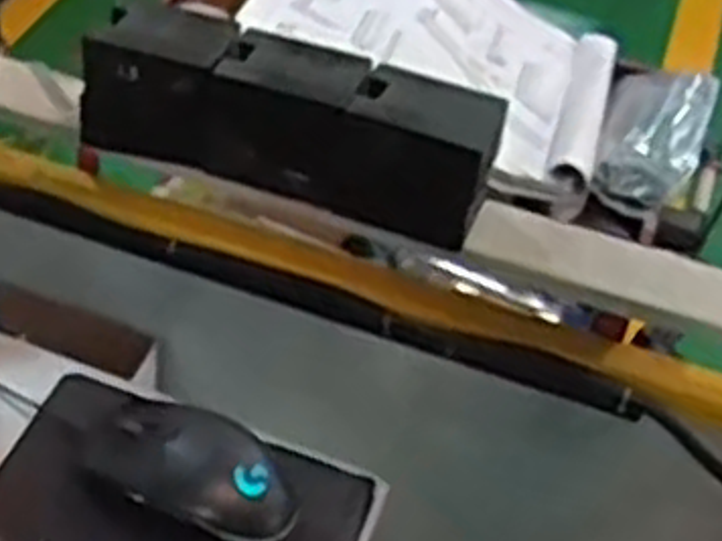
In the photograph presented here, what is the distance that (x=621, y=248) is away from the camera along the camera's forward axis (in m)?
1.330

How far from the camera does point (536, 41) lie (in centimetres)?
162.4

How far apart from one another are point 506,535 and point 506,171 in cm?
49.1

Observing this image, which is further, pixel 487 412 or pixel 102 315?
pixel 102 315

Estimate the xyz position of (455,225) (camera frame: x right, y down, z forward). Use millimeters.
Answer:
(95, -47, 1341)

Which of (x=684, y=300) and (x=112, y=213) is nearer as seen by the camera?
(x=684, y=300)

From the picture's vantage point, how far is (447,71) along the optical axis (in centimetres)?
148.9

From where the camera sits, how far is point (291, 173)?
138.0 cm

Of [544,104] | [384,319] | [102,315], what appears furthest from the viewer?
[102,315]

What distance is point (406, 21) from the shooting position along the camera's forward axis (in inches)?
61.15

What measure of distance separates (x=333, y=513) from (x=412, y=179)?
0.683 metres

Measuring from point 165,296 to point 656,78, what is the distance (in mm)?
657

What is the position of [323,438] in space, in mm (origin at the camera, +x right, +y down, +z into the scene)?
(-48, 206, 1662)

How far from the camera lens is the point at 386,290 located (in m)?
1.504

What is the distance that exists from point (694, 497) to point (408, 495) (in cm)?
36.2

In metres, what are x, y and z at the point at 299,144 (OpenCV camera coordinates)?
(-0.064, -0.131, 1.349)

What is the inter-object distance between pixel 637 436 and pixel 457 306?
0.784ft

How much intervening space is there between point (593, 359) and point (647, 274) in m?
0.158

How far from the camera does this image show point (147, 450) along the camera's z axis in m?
0.659

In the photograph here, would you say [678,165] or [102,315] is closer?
[678,165]

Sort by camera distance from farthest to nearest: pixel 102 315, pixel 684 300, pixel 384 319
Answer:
pixel 102 315 > pixel 384 319 > pixel 684 300

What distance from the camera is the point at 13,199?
1586 millimetres

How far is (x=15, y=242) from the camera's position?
165.7 centimetres
